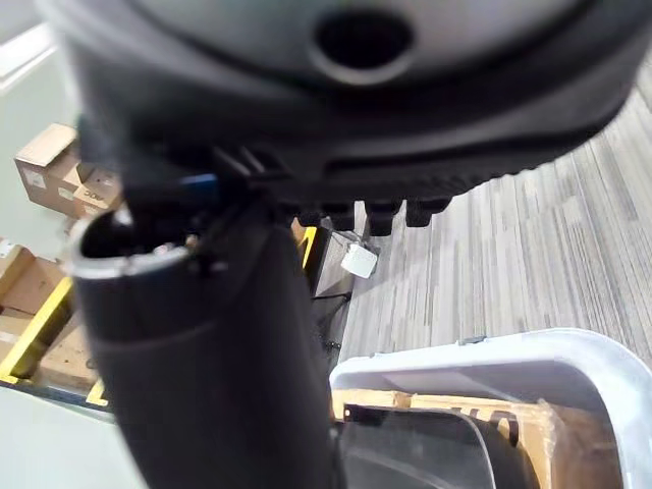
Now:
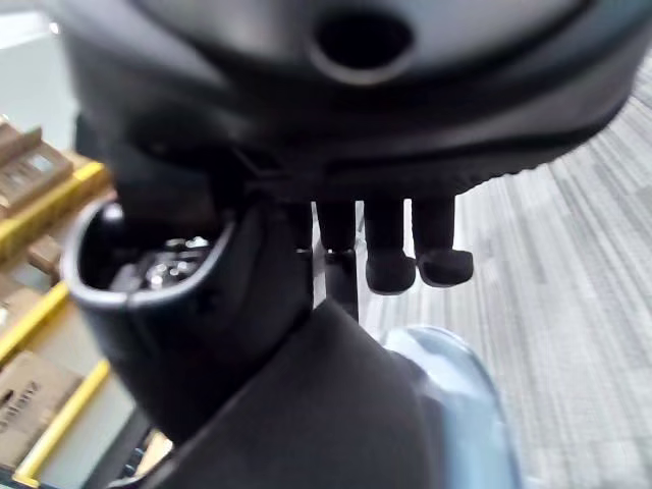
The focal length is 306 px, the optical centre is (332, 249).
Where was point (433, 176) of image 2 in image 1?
on the gripper
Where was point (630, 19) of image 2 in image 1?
on the gripper
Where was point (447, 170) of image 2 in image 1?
on the gripper
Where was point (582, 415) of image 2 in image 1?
out of view
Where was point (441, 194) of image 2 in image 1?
on the gripper
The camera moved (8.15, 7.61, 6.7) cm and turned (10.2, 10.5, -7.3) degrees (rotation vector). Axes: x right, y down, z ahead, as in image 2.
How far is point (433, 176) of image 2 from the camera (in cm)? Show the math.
In image 1: it moves with the camera, so can't triangulate
Estimated depth ≈ 6.9 cm
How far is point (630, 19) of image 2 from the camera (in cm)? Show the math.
In image 1: it moves with the camera, so can't triangulate
Estimated depth ≈ 4.3 cm
